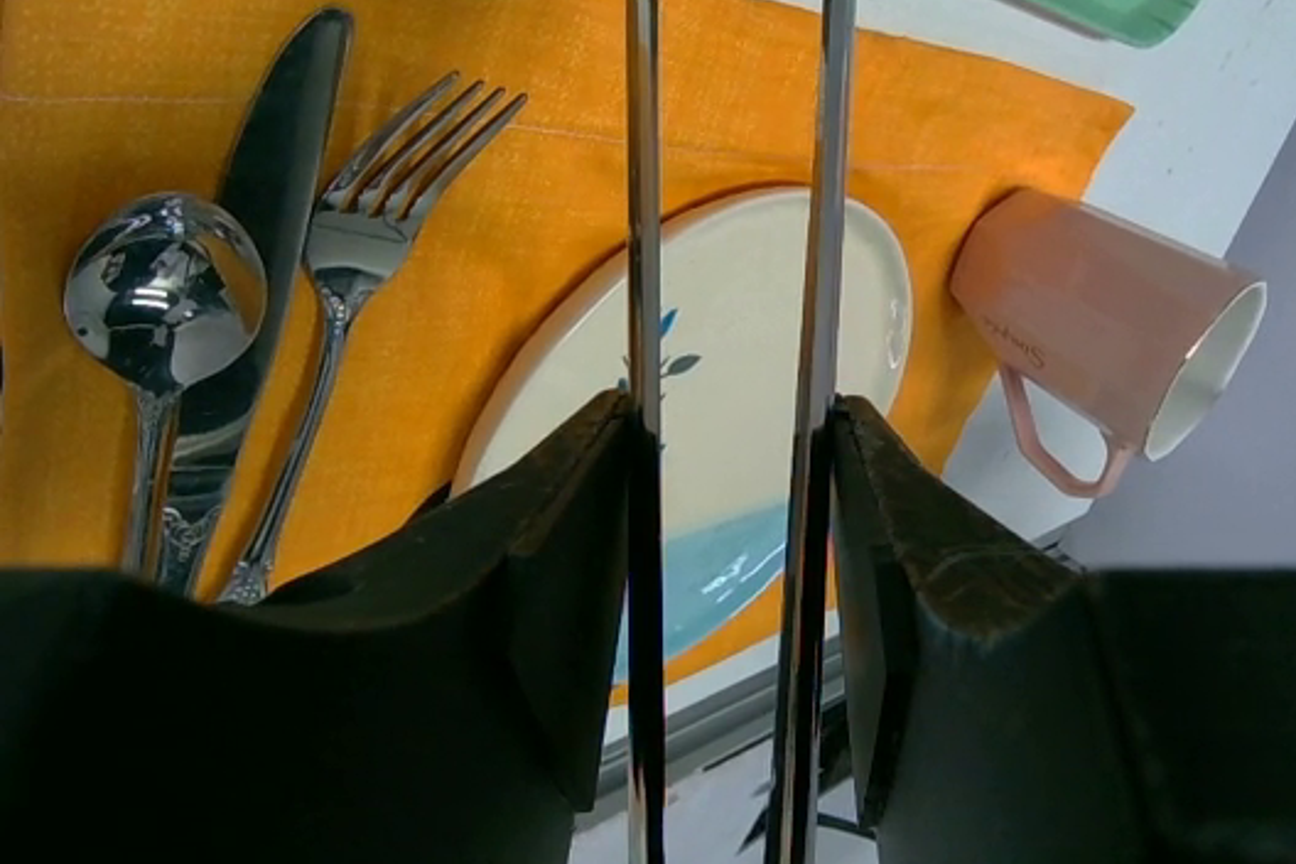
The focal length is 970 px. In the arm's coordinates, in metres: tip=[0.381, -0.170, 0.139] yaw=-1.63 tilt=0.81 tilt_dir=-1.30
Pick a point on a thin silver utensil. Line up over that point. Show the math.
Thin silver utensil: at (374, 209)
Going straight down, the gripper lands at: (385, 162)
Offset right in the picture ~ -0.004 m
Offset up in the picture ~ -0.010 m
Picture right, in the arm's axes = (cos(yaw), sin(yaw)) = (cos(-1.63), sin(-1.63)) = (-0.059, -0.998)
Picture up, in the arm's axes = (-sin(yaw), cos(yaw)) = (0.998, -0.059)
Move = offset right * picture right + offset up * picture up = -0.004 * (-0.059, -0.998) + (-0.010) * (0.998, -0.059) = (-0.010, 0.005) m
New position = tip + move = (0.381, -0.170) + (-0.010, 0.005) = (0.371, -0.165) m
Length of the move = sqrt((-0.010)**2 + 0.005**2) = 0.011 m
Already lined up (within 0.02 m)? 0.011 < 0.02, so yes
